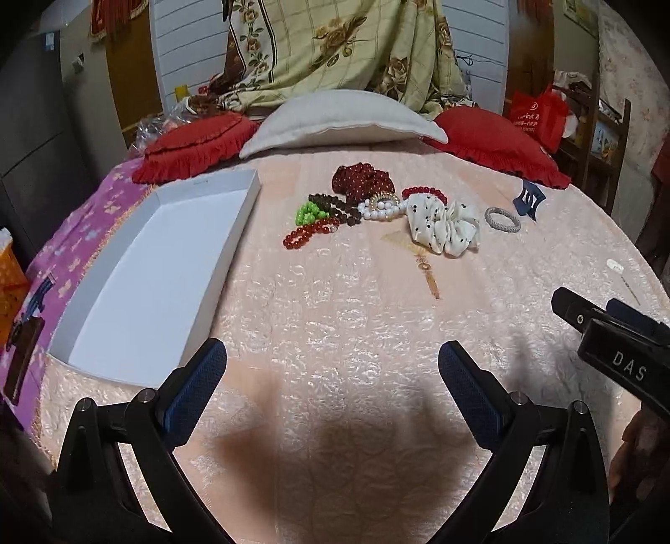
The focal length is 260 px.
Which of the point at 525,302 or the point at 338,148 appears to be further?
the point at 338,148

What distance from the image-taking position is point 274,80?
811mm

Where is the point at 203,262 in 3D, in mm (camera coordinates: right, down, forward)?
(-151, -13, 279)

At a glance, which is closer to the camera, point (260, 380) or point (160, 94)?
point (260, 380)

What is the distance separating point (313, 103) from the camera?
50.0cm

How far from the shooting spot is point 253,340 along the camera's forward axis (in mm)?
210

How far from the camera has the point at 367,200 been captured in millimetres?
350

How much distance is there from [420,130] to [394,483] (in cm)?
56.5

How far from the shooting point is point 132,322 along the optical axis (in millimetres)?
219

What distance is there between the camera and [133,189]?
499mm

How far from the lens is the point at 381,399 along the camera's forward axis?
0.171 metres

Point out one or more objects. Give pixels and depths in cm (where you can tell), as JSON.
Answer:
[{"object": "white box", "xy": [137, 288], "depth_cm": 25.1}, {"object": "silver bracelet", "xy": [503, 219]}, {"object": "white spotted scrunchie", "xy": [441, 225], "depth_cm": 28.4}, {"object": "pink bedspread", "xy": [335, 318], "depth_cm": 22.5}, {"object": "gold pendant", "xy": [425, 265], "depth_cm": 26.7}]

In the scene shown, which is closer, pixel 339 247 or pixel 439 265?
pixel 439 265

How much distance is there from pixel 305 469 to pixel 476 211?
0.390 meters

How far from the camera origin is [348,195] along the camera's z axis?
361 mm

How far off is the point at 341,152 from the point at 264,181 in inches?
7.38

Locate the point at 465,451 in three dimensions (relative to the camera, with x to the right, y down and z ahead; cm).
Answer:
(9.7, 12.8, 13.4)

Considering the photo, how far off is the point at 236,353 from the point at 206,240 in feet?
0.576
